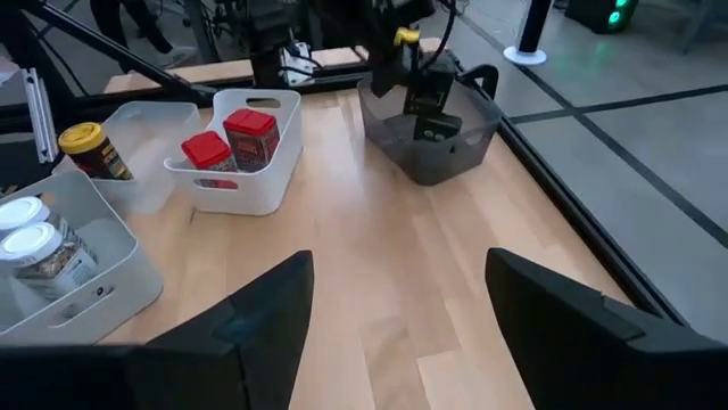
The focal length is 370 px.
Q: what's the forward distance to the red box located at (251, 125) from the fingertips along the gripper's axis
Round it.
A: 41 centimetres
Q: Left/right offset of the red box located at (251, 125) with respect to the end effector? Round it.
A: left by 16 centimetres
